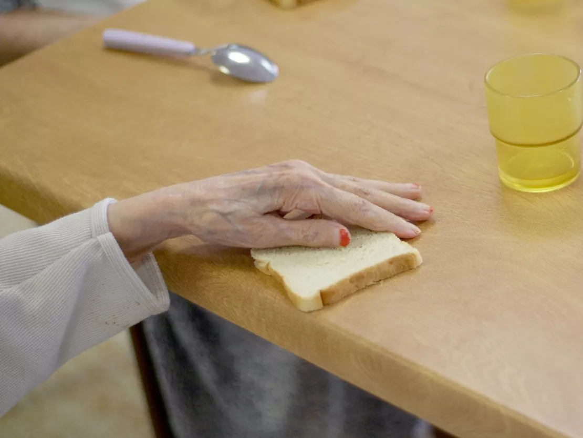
1. Depth to the pink spoon handle, please. In millimetres, please.
About 1046 mm.
2. In this picture, how far from the camera is the slice of white bread at pixel (336, 267) (millimetres)?
About 722 mm.
3. the depth at the metal spoon (millimetres)?
About 994 mm.
4. What's the range from the camera to point (422, 299) (millimetres)?
About 688 mm.
5. what depth is point (524, 156) at
In millimetres, please.
About 761 mm.
6. Guess how far point (237, 87) is from the lens. In millimetres, please.
About 970 mm.
7. Determine whether point (305, 77) is positioned at a distance of less than 2000 mm from the camera. Answer yes or no.
Yes.
8. Taking depth into account, what's the distance between the slice of white bread at pixel (336, 267) and the pink spoon handle at pixel (145, 43) (millimetres)?
About 421 mm.
